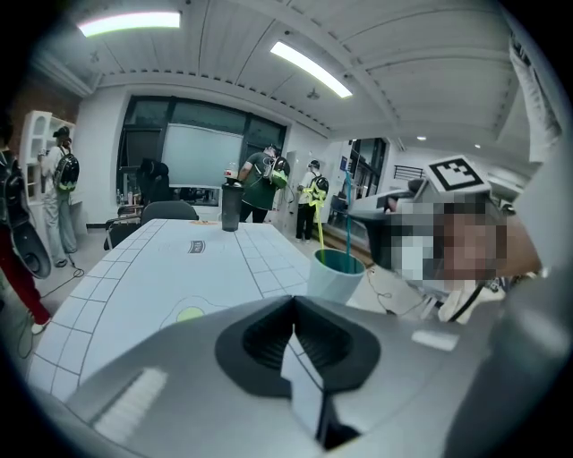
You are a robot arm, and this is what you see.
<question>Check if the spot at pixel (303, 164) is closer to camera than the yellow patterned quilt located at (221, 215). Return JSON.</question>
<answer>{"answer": null}</answer>
<question>Please tell me the depth of the spot at pixel (298, 234) as seen from the camera. In centimetres, please. A rough figure will do. Return JSON.</question>
<answer>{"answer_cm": 274}</answer>
<question>I'd like to know the distance between the cup located at (333, 282) and the spot at pixel (206, 190). In centimetres, please. A rough figure will do. Return JSON.</question>
<answer>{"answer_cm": 322}</answer>
